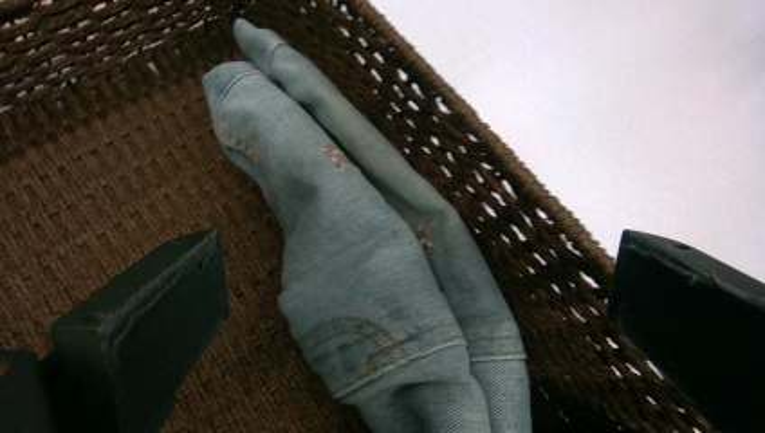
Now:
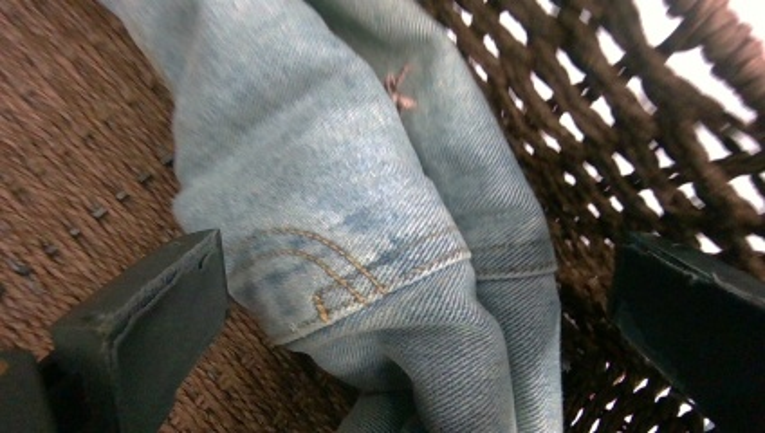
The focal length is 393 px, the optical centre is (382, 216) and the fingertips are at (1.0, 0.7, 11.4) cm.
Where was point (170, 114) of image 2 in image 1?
[281, 243]
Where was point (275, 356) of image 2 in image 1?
[328, 422]
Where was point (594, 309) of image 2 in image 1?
[575, 403]
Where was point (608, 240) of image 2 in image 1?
[565, 342]
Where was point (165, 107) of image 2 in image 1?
[273, 235]
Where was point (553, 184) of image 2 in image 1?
[525, 302]
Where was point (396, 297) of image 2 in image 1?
[416, 362]
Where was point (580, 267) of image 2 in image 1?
[556, 365]
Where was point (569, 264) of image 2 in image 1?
[548, 362]
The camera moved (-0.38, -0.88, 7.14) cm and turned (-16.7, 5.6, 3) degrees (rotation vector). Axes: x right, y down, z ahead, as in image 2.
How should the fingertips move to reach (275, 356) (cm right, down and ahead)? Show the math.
Same point in image 1: (328, 422)
Lens distortion: small
With the camera's turn undone = (328, 422) rotated by (16.7, -5.6, -3) degrees = (303, 297)
Shift in y = 297 - 356 = -59 px
Pixels from centre = 297 - 216 = 81 px
Depth = (focal length * move down - pixels from centre * move ahead) / shift = (393 * (-0.88) - 81 * 7.14) / (-59) = (-345.84 - 578.34) / (-59) = -924.18 / (-59) = 15.7 cm
Right of the camera = (x - centre x) * depth / focal length = (275 - 382) * 15.7 / 393 = -4.3 cm
Down from the camera = (y - centre y) * depth / focal length = (356 - 216) * 15.7 / 393 = 5.6 cm
Offset = (right, down, depth) - fingertips = (-4.3, 5.6, 15.7) - (1.0, 0.7, 11.4) = (-5.3, 4.9, 4.3) cm
Between the fingers? no
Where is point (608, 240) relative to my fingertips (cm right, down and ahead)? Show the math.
Same point in image 1: (565, 342)
Lens distortion: small
With the camera's turn undone = (565, 342) rotated by (16.7, -5.6, -3) degrees = (516, 213)
Shift in x = 516 - 608 = -92 px
Pixels from centre = 516 - 382 = 134 px
Depth = (focal length * move right - pixels from centre * move ahead) / shift = (393 * (-0.38) - 134 * 7.14) / (-92) = (-149.34 - 956.76) / (-92) = -1106.1 / (-92) = 12.0 cm
Right of the camera = (x - centre x) * depth / focal length = (608 - 382) * 12.0 / 393 = 6.9 cm
Down from the camera = (y - centre y) * depth / focal length = (240 - 216) * 12.0 / 393 = 0.7 cm
Offset = (right, down, depth) - fingertips = (6.9, 0.7, 12.0) - (1.0, 0.7, 11.4) = (5.9, 0.0, 0.6) cm
Between the fingers? no
